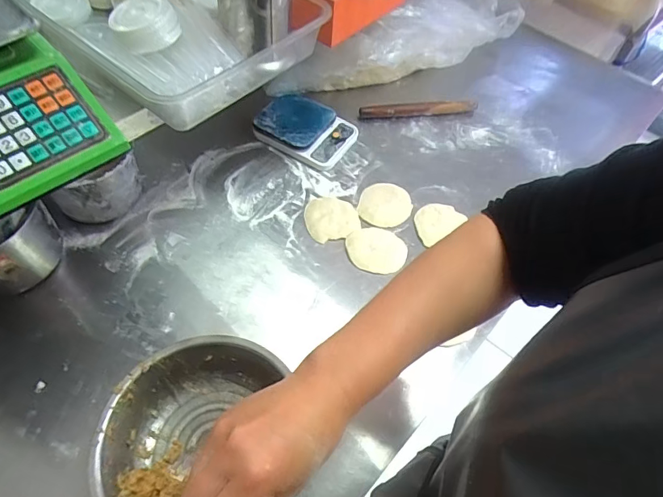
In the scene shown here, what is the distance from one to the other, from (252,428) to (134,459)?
1.150 feet

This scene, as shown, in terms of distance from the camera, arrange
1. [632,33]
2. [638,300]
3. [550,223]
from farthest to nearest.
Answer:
[632,33]
[550,223]
[638,300]

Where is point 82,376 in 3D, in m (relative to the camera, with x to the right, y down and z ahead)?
(-0.342, 0.176, 0.611)

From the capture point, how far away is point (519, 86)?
1034 mm

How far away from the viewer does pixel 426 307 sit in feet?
1.14

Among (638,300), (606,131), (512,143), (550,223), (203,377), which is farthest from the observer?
(606,131)

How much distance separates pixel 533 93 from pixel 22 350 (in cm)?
110.3

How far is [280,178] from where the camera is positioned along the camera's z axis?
829mm

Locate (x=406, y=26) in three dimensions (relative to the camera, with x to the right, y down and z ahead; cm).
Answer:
(14.1, -42.0, 84.3)

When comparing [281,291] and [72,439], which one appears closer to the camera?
[72,439]

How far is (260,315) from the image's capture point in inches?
26.89

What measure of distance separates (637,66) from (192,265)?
1501 millimetres

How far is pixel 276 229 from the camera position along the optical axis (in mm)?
767

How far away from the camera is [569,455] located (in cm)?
19.8

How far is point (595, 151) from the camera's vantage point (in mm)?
1155

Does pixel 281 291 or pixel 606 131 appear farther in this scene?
pixel 606 131

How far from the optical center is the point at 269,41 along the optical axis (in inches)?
22.90

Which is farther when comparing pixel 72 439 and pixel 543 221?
pixel 72 439

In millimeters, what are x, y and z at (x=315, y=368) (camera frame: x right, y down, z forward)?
(-12, 90, 333)

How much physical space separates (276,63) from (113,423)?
0.50 meters

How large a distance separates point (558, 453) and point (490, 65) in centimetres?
105.8

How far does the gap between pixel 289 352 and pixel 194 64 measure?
0.41m

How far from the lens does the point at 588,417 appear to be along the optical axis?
202mm
